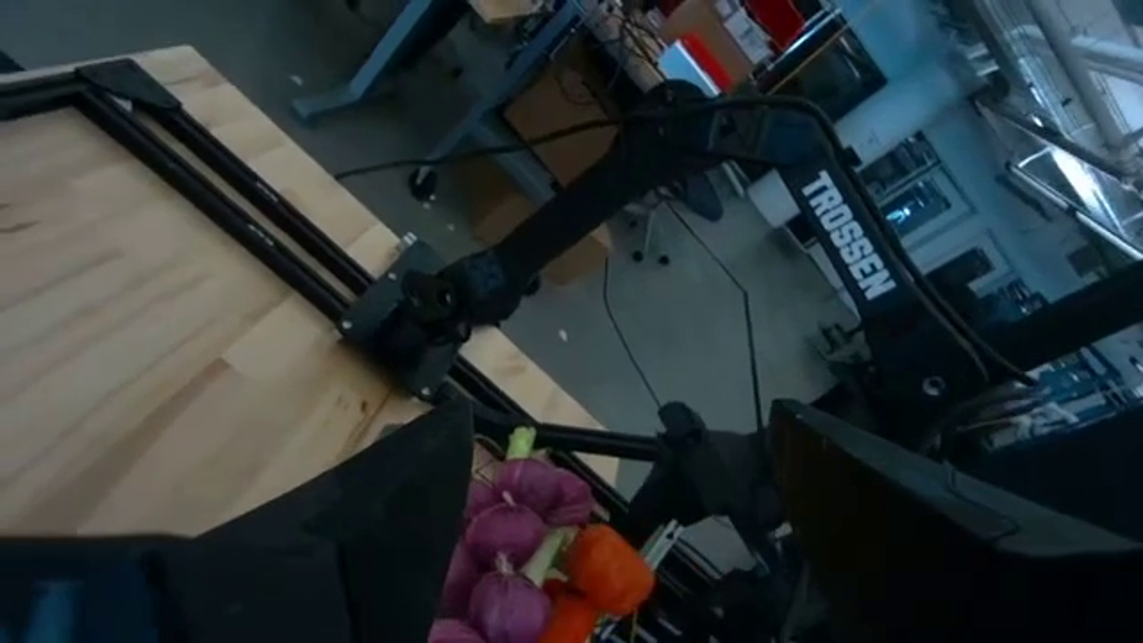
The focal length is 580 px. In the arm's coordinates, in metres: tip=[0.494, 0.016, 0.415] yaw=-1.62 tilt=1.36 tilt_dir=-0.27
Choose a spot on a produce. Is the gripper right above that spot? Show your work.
Produce: pixel (609, 572)
Going straight down, the gripper lands: below the picture
Gap right in the picture: about 0.269 m
Gap up in the picture: about 0.177 m
Picture right, in the arm's axes = (cos(yaw), sin(yaw)) = (cos(-1.62), sin(-1.62)) = (-0.049, -0.999)
Picture up, in the arm's axes = (-sin(yaw), cos(yaw)) = (0.999, -0.049)
Move = gap right * picture right + gap up * picture up = 0.269 * (-0.049, -0.999) + 0.177 * (0.999, -0.049) = (0.164, -0.277) m
New position = tip + move = (0.494, 0.016) + (0.164, -0.277) = (0.658, -0.261) m
Distance to move = sqrt(0.164^2 + (-0.277)^2) = 0.322 m
Lined up (within 0.02 m)? 0.322 >= 0.02, so no
